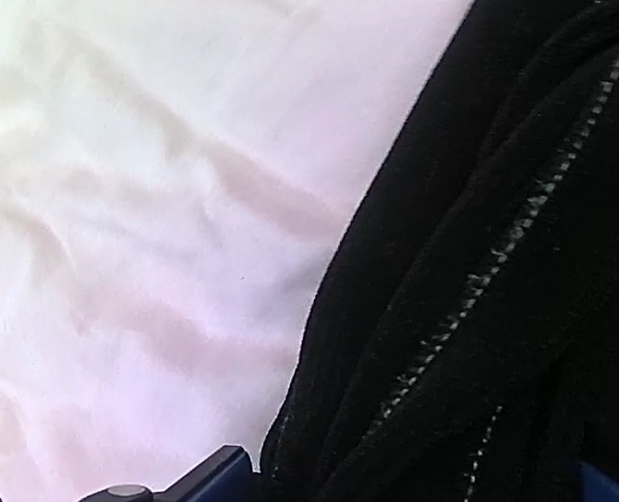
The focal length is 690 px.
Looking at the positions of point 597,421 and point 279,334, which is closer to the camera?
point 597,421

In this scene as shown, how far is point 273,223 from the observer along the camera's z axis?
7.50 inches

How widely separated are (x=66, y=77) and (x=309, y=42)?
0.09 m

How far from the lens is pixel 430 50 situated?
0.610 feet

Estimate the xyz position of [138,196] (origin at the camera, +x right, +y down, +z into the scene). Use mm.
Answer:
(-52, -17, 205)

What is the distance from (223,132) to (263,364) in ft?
0.23

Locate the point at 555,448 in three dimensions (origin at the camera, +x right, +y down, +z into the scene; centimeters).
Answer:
(5.0, 4.1, 13.1)

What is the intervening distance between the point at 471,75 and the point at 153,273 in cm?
10.5

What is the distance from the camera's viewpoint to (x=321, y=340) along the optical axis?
0.15 m

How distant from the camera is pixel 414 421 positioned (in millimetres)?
119

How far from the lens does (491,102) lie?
15.1 centimetres

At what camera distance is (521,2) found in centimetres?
14.9

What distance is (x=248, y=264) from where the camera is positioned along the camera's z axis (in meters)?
0.19

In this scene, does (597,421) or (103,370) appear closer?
(597,421)

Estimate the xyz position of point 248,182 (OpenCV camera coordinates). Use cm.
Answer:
(-1.8, -1.9, 19.5)

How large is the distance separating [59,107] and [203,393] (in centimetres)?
11.1

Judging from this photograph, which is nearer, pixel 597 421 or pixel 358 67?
pixel 597 421

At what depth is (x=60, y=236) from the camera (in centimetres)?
21.2

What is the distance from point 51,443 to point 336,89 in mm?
138

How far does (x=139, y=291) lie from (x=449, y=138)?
3.94 inches

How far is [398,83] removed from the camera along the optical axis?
187mm
